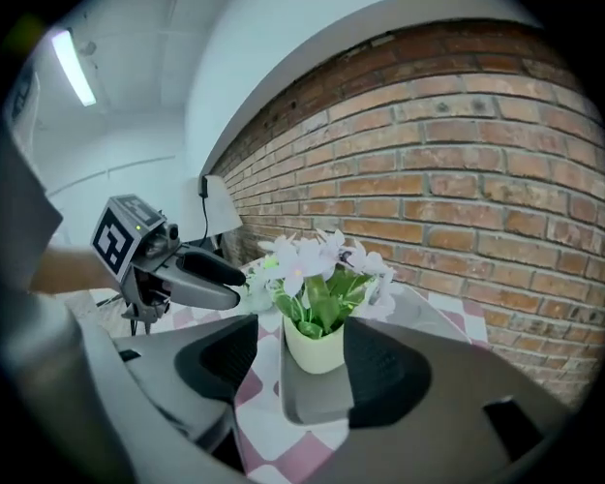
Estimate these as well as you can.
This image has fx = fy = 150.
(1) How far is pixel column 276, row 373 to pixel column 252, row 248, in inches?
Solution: ~35.7in
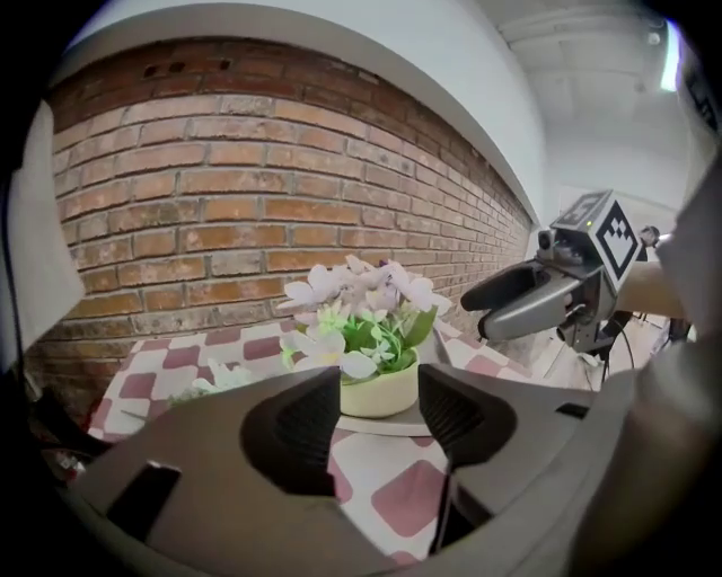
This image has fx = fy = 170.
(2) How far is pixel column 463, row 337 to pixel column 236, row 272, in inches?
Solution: ~21.3in
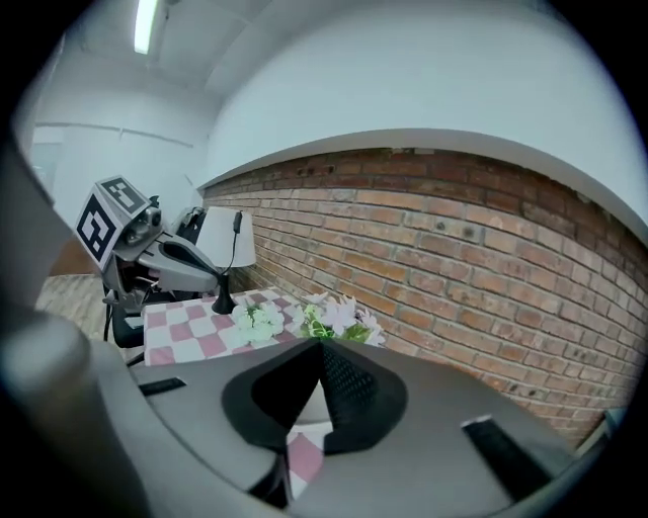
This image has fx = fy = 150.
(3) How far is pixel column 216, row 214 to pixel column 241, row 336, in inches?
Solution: ~14.0in
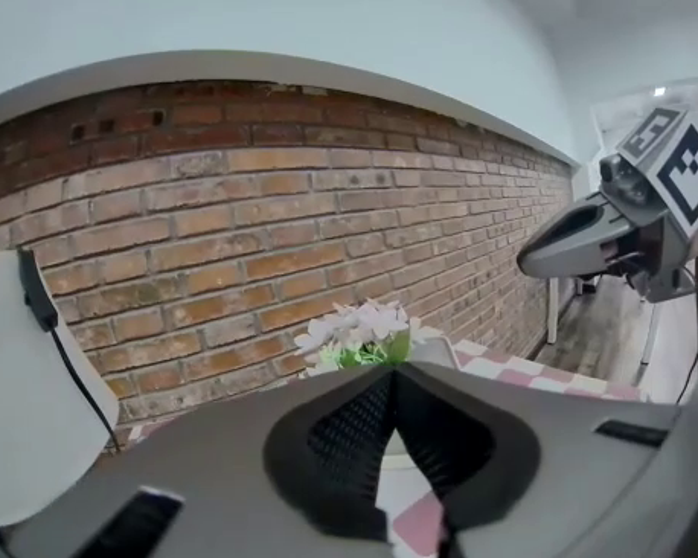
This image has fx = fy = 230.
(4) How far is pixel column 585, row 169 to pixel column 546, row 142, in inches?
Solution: ~50.3in
